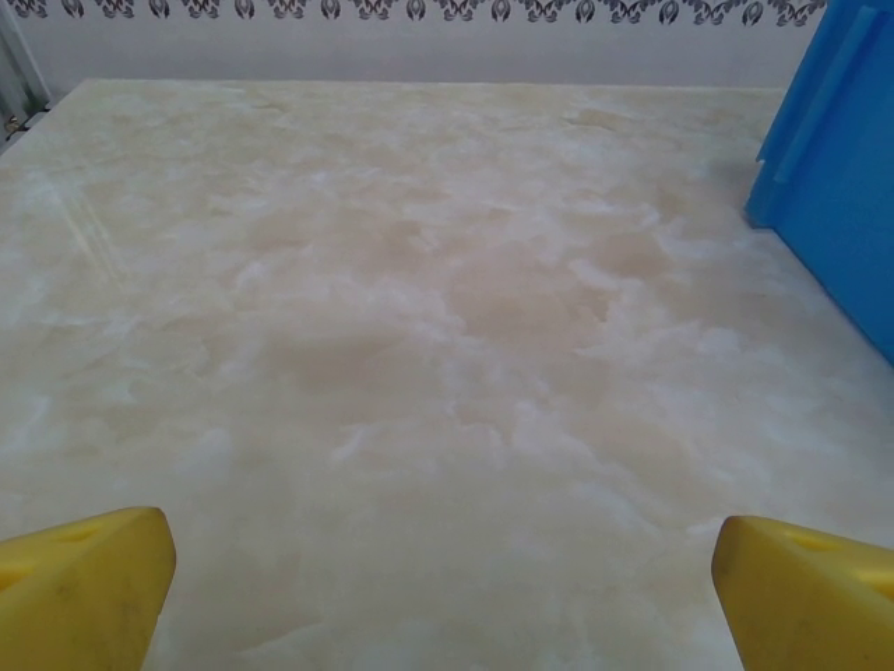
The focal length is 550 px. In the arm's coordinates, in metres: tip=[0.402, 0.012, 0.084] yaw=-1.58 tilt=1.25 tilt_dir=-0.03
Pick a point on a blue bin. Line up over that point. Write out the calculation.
Blue bin: pixel (824, 188)
Where the gripper would land: (429, 664)
Gap right in the image ≈ 0.171 m
Gap up in the image ≈ 0.178 m
Image right, in the arm's axes = (cos(yaw), sin(yaw)) = (cos(-1.58), sin(-1.58)) = (-0.009, -1.000)
Image up, in the arm's axes = (-sin(yaw), cos(yaw)) = (1.000, -0.009)
Move = gap right × image right + gap up × image up = 0.171 × (-0.009, -1.000) + 0.178 × (1.000, -0.009) = (0.176, -0.173) m
Goal = tip + move = (0.402, 0.012) + (0.176, -0.173) = (0.578, -0.161) m
Distance to move = √(0.176² + (-0.173)²) = 0.247 m
Lined up before the move (within 0.02 m)? 0.247 ≥ 0.02, so no
